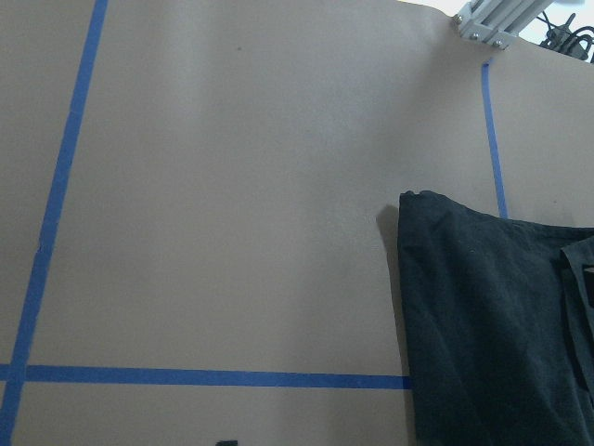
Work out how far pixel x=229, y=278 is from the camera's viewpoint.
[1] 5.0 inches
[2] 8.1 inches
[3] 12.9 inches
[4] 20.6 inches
[3] 12.9 inches
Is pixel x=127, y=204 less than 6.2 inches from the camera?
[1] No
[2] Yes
[1] No
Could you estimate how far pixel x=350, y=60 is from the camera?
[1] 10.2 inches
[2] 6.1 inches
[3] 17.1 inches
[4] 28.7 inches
[3] 17.1 inches
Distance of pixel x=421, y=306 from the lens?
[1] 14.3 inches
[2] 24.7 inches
[1] 14.3 inches
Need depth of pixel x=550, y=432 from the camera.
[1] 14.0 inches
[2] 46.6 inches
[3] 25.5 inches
[1] 14.0 inches
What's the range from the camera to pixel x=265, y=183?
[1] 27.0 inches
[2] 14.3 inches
[2] 14.3 inches
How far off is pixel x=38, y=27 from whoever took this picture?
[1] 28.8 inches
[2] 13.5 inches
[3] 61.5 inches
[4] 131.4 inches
[2] 13.5 inches
